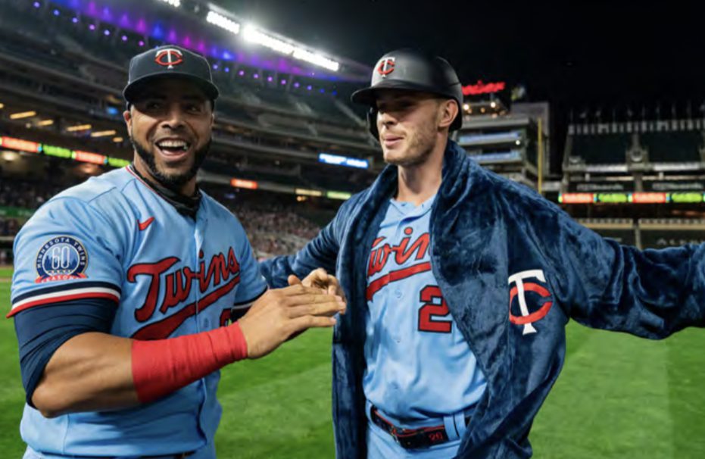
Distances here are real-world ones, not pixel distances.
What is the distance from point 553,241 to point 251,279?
5.49 ft

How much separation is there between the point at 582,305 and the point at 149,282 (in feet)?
6.40

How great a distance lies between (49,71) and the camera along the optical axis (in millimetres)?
35250

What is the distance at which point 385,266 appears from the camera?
2.74 m

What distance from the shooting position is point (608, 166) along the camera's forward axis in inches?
2242

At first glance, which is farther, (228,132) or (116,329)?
(228,132)

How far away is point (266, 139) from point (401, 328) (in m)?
53.7

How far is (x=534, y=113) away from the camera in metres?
63.0

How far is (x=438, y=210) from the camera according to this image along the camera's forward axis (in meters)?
2.56

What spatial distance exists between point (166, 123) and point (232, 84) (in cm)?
5652

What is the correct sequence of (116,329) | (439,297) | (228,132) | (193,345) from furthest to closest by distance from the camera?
(228,132) > (439,297) > (116,329) > (193,345)

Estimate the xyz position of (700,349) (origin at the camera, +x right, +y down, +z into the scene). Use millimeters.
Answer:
(6732, 2320, 9539)

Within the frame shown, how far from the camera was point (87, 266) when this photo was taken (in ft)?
5.94

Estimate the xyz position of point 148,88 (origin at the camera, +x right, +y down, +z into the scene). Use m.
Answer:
(-0.96, -0.66, 2.33)

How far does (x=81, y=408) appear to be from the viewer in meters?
1.64

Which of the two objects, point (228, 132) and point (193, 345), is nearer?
point (193, 345)

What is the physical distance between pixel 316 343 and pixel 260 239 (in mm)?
33831

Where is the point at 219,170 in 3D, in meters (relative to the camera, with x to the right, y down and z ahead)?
(-12.82, -5.68, 47.75)

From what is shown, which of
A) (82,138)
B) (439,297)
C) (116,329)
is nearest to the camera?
(116,329)

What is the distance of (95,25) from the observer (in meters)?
45.0

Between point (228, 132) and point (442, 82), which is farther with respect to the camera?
point (228, 132)

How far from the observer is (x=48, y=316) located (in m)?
1.66

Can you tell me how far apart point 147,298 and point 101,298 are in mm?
333
